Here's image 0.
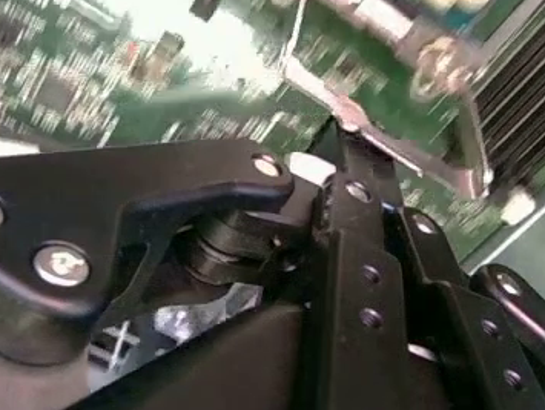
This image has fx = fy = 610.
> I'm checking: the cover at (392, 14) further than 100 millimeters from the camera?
yes
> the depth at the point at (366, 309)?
Around 84 millimeters.
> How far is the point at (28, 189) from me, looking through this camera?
Depth: 80 millimeters.
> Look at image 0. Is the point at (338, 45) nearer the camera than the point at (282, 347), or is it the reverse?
The point at (282, 347) is closer to the camera.
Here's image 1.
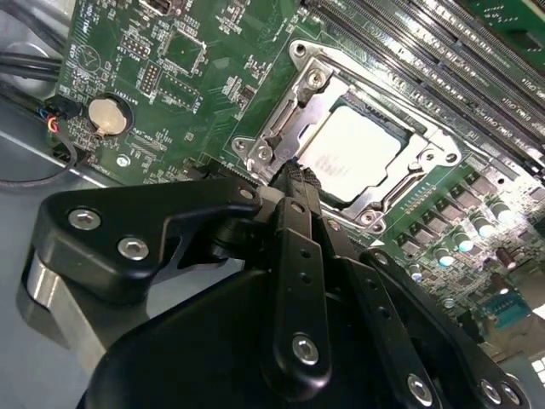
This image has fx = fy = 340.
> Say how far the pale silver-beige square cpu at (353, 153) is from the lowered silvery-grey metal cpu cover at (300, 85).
42 millimeters or so.
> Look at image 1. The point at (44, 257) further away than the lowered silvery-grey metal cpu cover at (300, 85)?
no
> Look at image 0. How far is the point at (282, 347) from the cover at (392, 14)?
That's roughly 131 millimeters.
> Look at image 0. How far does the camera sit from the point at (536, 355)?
The point at (536, 355) sits about 103 millimeters away.
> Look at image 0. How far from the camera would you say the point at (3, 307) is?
Its depth is about 66 millimeters.
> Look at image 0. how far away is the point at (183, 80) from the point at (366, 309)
Around 138 millimeters, point to point.
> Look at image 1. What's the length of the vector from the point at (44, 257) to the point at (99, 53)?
Close to 130 millimeters.
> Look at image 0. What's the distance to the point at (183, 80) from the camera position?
Somewhere near 203 millimeters.
